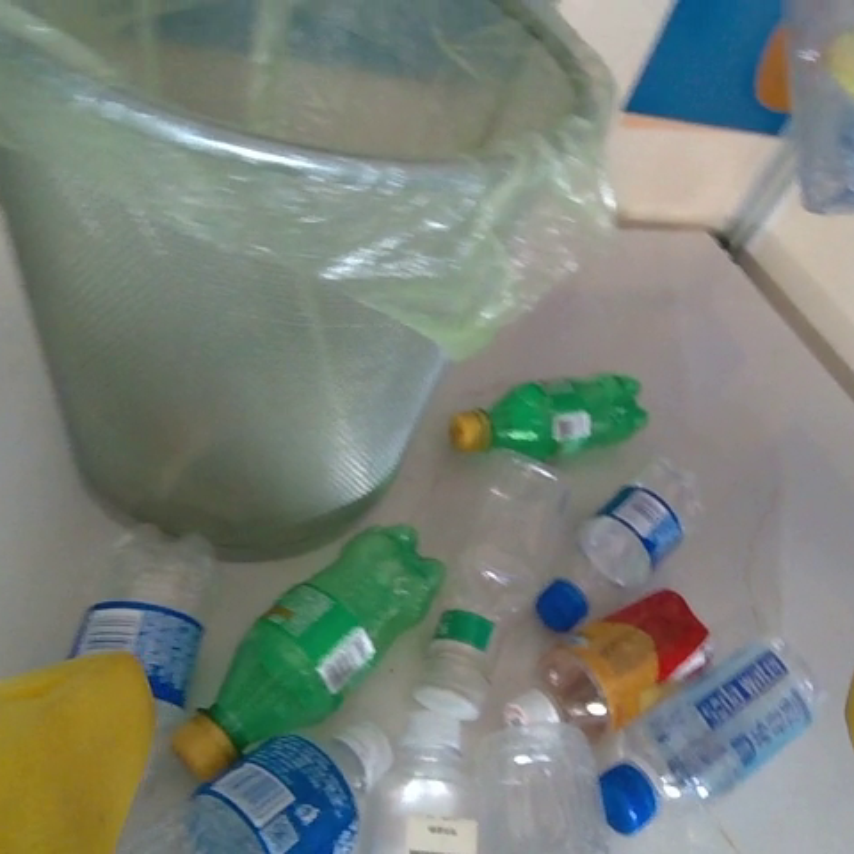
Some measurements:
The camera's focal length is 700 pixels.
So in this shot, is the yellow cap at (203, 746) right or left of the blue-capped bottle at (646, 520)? left
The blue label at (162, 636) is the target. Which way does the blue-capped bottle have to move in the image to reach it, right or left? left
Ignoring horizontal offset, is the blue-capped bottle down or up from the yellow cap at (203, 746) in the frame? up
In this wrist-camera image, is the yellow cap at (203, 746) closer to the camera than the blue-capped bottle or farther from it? closer
